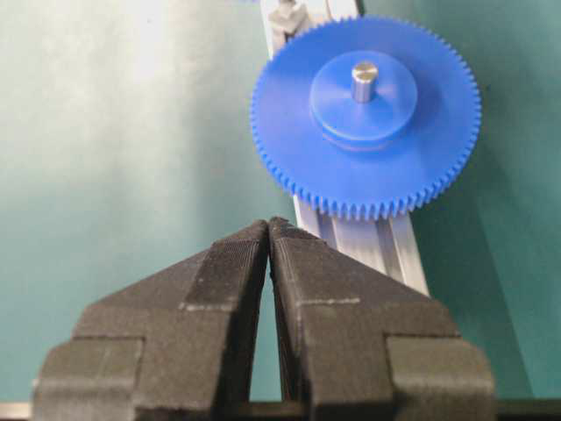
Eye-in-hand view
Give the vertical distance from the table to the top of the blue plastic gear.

61mm

